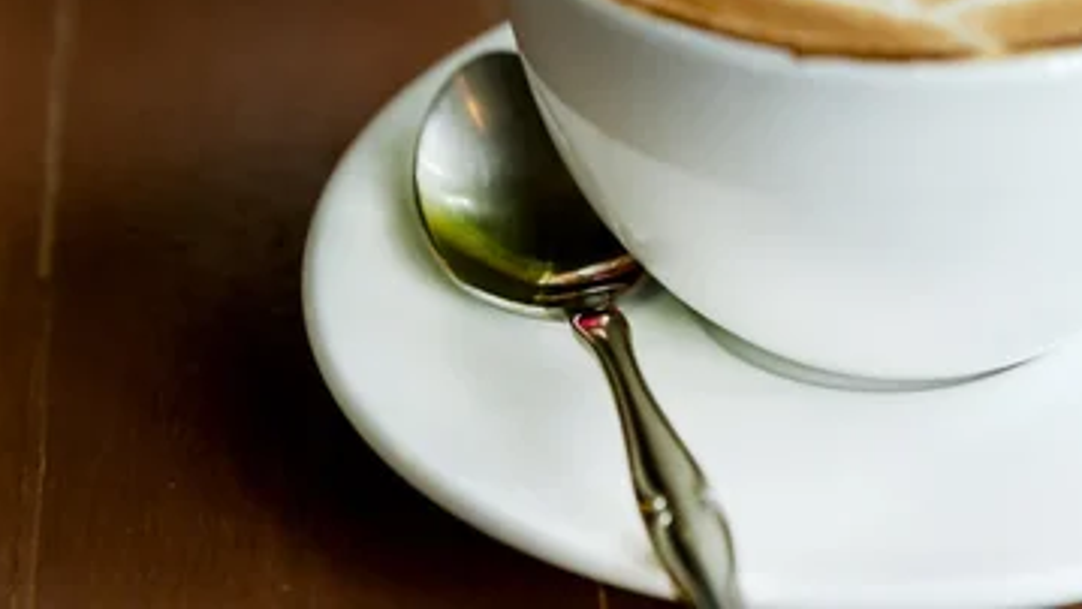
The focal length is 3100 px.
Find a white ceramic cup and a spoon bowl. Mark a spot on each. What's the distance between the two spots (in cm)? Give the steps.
White ceramic cup: at (993, 149), depth ~ 34.4 cm
Spoon bowl: at (510, 200), depth ~ 40.6 cm
Difference across the image ~ 6.1 cm
Depth difference = 40.6 - 34.4 = 6.2 cm
Straight-line distance = sqrt(difference across the image**2 + depth difference**2) = sqrt(6.1**2 + 6.2**2) = 8.7 cm
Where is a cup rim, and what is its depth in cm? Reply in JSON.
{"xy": [911, 64], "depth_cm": 33.9}
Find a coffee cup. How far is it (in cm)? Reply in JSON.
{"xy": [971, 61], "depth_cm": 33.9}
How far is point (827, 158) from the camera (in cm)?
34.6
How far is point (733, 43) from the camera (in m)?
0.343
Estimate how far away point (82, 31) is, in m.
0.494
